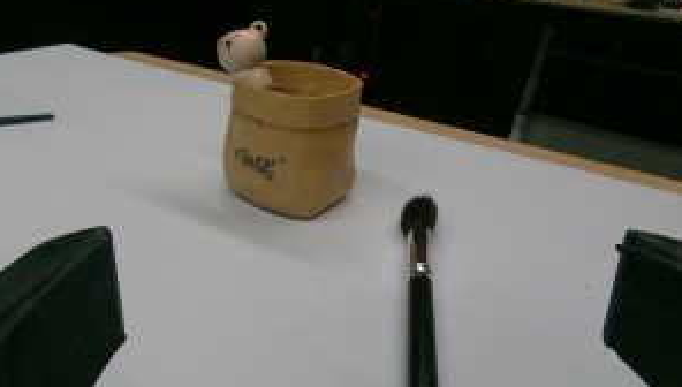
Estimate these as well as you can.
**Question:** How far back from the lens is the point at (203,127)?
1: 0.17m 2: 0.43m 3: 0.27m 4: 0.70m
**Answer:** 2

**Question:** How far off is the point at (307,282) from whoever took this picture?
1: 0.54m 2: 0.25m
**Answer:** 2

**Question:** Quick check: how far is the point at (383,328) from the point at (203,127)?
1: 0.28m 2: 0.87m 3: 0.16m 4: 0.49m
**Answer:** 1

**Question:** Please tell me the depth of the point at (28,14) as seen from the camera.
1: 1.27m 2: 2.37m
**Answer:** 1

**Question:** Who's farther from the camera here, the point at (367,332) or the point at (123,38)?
1: the point at (123,38) 2: the point at (367,332)
**Answer:** 1

